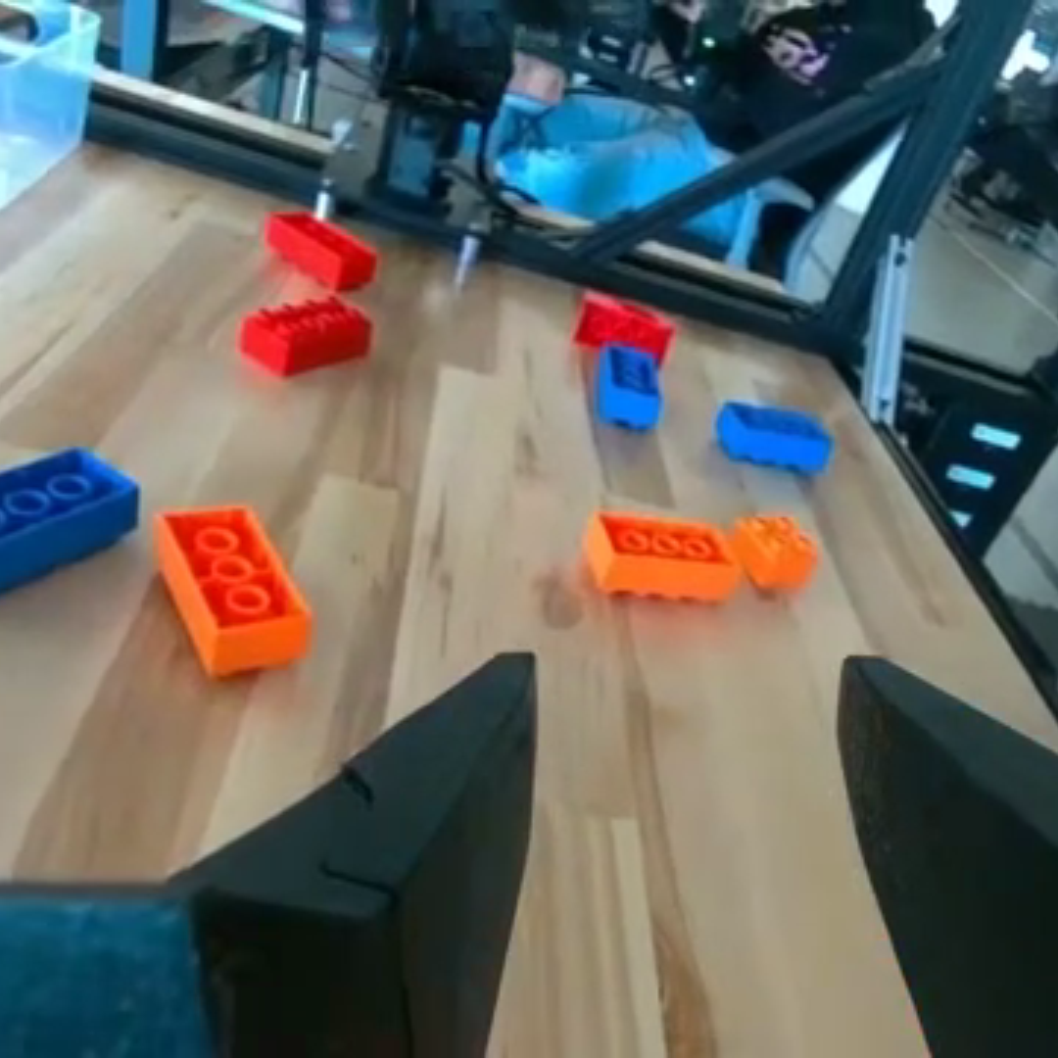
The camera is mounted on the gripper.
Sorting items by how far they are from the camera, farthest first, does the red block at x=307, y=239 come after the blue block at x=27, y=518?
No.
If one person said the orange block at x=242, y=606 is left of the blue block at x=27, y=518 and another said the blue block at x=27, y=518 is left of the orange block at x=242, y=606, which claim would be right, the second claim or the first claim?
The second claim.
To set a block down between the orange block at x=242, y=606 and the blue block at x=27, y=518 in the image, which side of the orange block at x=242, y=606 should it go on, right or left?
Left.
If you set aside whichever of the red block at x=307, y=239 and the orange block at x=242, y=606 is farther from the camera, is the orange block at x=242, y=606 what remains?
Yes.
